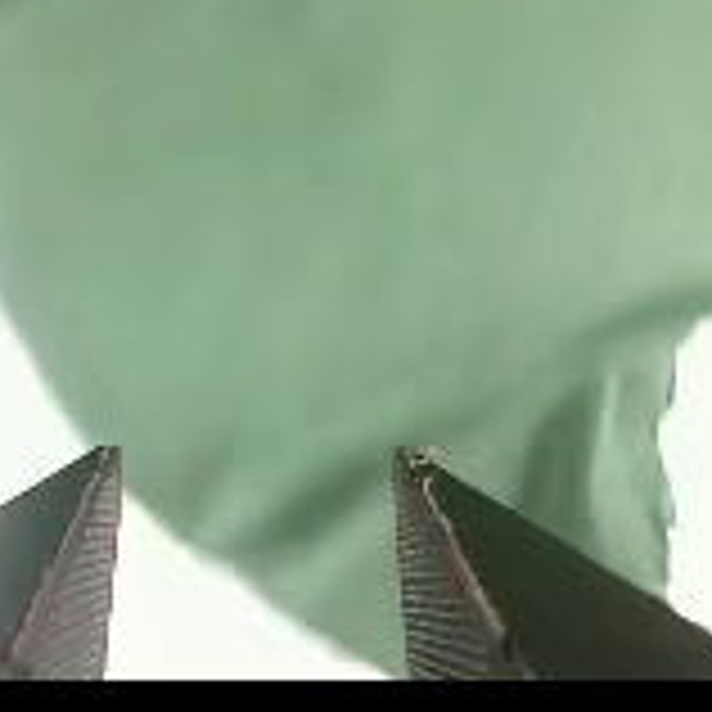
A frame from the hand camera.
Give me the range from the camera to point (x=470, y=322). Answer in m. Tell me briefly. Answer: About 0.342 m.
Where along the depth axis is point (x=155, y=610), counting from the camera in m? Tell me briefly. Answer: Approximately 0.322 m.
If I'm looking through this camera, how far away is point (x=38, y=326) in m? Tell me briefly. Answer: About 0.251 m from the camera.
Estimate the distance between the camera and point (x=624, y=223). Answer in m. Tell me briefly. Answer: Approximately 0.363 m.
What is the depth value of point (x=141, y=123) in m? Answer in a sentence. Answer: Its depth is about 0.242 m.
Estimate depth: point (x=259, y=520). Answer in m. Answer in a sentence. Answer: It's about 0.329 m away.
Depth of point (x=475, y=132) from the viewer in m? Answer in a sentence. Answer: Its depth is about 0.305 m.
